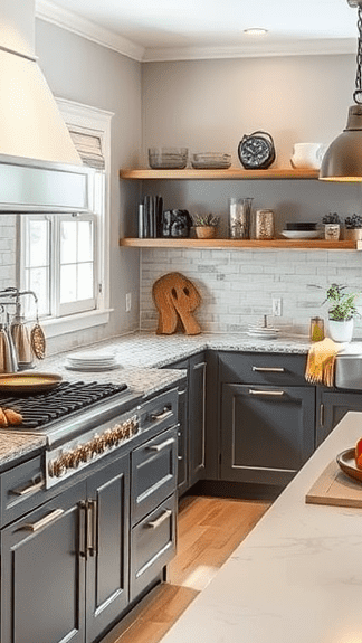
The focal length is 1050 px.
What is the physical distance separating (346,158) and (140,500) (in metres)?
1.71

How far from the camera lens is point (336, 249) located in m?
6.11

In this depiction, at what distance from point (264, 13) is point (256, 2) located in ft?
0.93

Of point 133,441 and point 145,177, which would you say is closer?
point 133,441

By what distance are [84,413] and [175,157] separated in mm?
2935

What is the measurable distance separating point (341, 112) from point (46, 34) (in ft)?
6.50

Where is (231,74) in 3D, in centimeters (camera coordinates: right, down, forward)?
(31, -153, 644)

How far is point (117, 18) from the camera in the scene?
17.9ft

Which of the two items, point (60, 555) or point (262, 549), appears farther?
point (60, 555)

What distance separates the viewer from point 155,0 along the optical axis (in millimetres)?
5006

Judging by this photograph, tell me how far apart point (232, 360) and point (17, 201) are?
2408 mm

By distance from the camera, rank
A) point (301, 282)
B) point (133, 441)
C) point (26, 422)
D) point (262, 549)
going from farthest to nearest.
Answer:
point (301, 282) > point (133, 441) > point (26, 422) > point (262, 549)

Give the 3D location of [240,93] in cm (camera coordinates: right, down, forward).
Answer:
(37, -141, 644)

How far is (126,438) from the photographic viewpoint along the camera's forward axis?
4.08 metres

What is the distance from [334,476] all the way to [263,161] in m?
3.67

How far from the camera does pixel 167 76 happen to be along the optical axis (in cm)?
656

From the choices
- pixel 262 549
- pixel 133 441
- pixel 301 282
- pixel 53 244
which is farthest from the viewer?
pixel 301 282

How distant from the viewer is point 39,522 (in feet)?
10.9

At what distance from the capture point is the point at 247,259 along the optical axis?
21.3ft

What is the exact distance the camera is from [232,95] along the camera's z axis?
6.45m

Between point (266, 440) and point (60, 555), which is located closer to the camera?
point (60, 555)

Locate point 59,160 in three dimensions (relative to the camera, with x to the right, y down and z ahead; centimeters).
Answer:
(-48, -64, 413)

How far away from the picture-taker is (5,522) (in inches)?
123
